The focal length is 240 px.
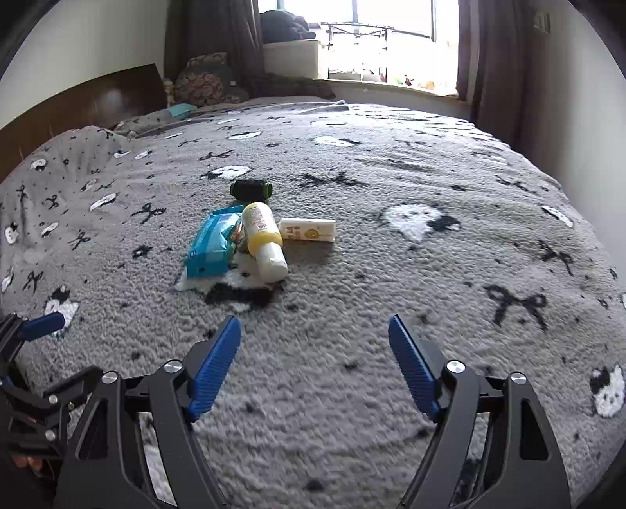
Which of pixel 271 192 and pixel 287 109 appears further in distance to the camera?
pixel 287 109

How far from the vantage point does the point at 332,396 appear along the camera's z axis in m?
0.123

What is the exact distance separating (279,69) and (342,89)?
0.450 meters

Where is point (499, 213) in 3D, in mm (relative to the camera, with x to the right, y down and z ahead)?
(265, -62, 262)

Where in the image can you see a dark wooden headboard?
(78, 110)

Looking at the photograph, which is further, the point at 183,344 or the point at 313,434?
the point at 183,344

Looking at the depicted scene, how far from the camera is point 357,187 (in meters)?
0.309

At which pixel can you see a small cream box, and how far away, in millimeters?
(309, 230), 218 millimeters

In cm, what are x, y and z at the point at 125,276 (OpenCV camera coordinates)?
(-19.9, 2.0, 20.0)

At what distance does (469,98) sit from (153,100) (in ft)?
6.853

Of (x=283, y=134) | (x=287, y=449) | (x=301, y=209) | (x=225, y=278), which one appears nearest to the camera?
(x=287, y=449)

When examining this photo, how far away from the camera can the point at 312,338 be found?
0.156 meters

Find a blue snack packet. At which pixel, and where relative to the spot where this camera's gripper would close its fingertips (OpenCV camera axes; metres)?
(213, 243), offset (-0.089, -0.049, 0.074)

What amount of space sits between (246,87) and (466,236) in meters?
1.636

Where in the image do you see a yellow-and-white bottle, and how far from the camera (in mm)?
(264,239), 199 mm

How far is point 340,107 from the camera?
799 millimetres

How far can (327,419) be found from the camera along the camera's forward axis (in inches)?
4.44

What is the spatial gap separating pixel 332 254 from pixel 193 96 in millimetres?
1681

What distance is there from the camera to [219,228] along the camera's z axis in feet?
0.720

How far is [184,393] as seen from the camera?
6.1 cm

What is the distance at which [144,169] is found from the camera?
0.473 meters
